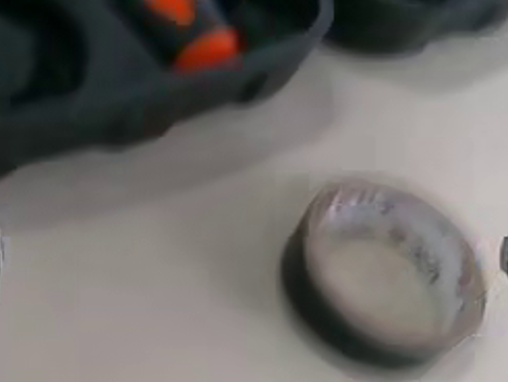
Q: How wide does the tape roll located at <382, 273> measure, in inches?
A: roughly 2.0 in
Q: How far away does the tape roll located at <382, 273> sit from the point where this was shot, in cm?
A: roughly 20.4 cm
